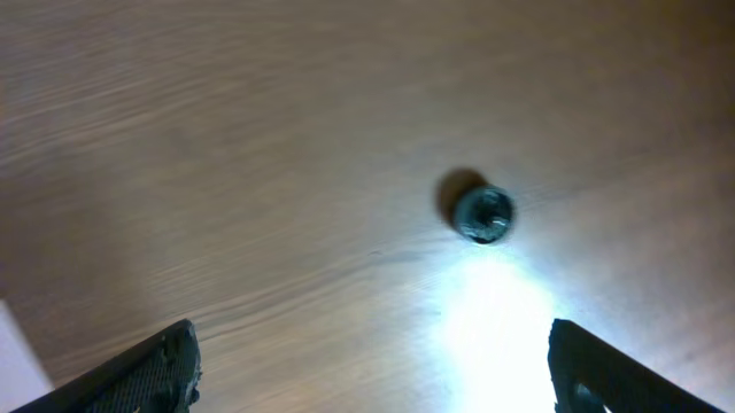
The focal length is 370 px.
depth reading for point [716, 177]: 37.5 centimeters
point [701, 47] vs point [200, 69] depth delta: 7.9 centimeters
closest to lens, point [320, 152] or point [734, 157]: point [320, 152]
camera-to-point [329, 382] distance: 33.4 centimeters
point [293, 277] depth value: 30.6 centimeters
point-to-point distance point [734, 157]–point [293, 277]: 45.1 centimeters
